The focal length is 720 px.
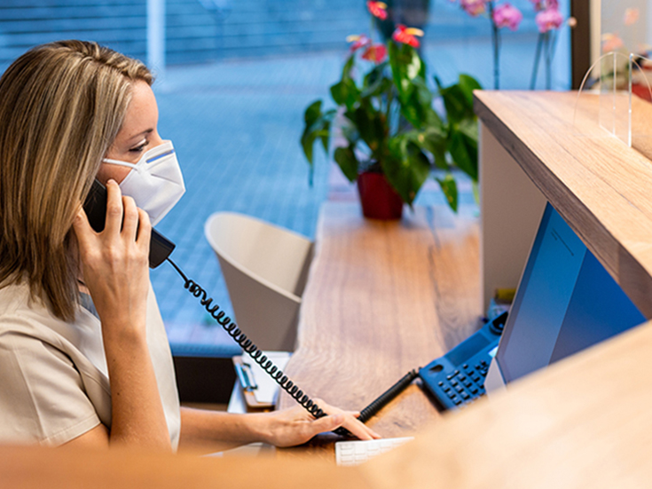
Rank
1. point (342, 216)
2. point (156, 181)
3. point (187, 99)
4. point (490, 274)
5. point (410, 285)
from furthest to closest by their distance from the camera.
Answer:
point (187, 99), point (342, 216), point (410, 285), point (490, 274), point (156, 181)

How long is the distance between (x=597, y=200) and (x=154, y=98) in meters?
0.73

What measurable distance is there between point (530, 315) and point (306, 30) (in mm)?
2195

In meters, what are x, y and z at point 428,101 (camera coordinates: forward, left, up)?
(2.60, -0.37, 0.51)

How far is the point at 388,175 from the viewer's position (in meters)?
2.54

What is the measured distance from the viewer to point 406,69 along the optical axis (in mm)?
2629

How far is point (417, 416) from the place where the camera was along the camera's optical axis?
1365 mm

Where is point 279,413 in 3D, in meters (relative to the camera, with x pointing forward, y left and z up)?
(1.34, 0.09, -0.31)

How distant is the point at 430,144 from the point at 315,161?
0.82m

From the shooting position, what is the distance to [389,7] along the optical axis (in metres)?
2.97

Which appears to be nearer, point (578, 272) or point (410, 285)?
point (578, 272)

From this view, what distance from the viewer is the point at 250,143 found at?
321cm

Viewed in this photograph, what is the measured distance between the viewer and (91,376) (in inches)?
42.4

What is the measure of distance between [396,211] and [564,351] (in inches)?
64.9

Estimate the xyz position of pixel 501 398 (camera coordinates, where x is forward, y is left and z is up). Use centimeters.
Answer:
(36, -9, -8)

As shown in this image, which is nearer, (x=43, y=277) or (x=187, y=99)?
(x=43, y=277)

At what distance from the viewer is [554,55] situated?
299 centimetres

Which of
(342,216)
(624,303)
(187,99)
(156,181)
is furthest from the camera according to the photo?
(187,99)

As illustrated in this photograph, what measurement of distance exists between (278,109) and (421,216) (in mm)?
896

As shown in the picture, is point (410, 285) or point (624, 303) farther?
point (410, 285)

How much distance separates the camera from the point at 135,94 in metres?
1.15

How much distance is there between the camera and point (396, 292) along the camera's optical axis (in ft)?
6.76

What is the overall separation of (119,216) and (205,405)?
2052mm
